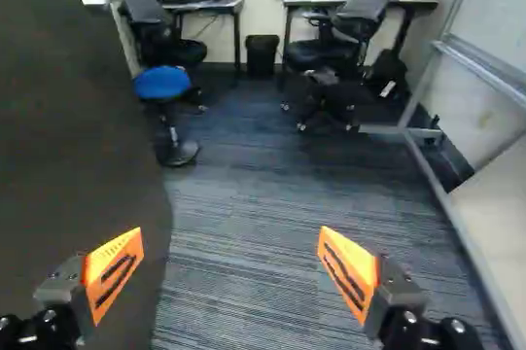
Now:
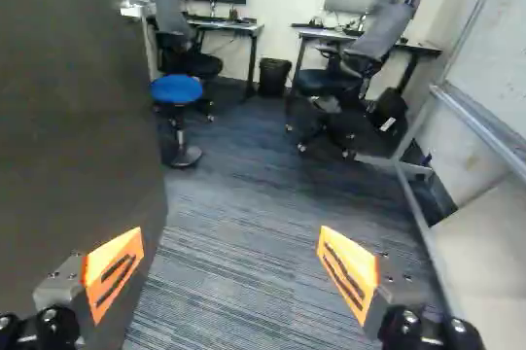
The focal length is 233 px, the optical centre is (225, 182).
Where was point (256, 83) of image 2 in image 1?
[244, 64]
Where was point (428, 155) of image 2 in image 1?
[435, 116]
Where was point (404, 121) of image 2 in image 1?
[405, 83]
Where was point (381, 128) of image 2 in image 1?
[381, 94]
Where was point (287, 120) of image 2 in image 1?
[282, 99]
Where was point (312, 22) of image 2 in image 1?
out of view
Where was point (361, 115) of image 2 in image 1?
[358, 83]
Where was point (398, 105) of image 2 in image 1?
[396, 67]
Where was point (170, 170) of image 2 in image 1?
[167, 170]
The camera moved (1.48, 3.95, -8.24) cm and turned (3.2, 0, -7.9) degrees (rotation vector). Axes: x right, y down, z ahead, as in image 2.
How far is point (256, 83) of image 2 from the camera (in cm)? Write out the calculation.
Match in image 1: (244, 64)
Lens distortion: small
Corrected for the turn = (244, 64) rotated by (-3.2, 0, 7.9) degrees = (258, 83)
Disparity in x = 258 − 256 = 2 px, too small to triangulate
Depth ≈ 309.2 cm
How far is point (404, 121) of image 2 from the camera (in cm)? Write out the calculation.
Match in image 1: (405, 83)
Lens distortion: small
Corrected for the turn = (405, 83) rotated by (-3.2, 0, 7.9) degrees = (412, 123)
Disparity in x = 412 − 404 = 8 px, too small to triangulate
Depth ≈ 228.0 cm
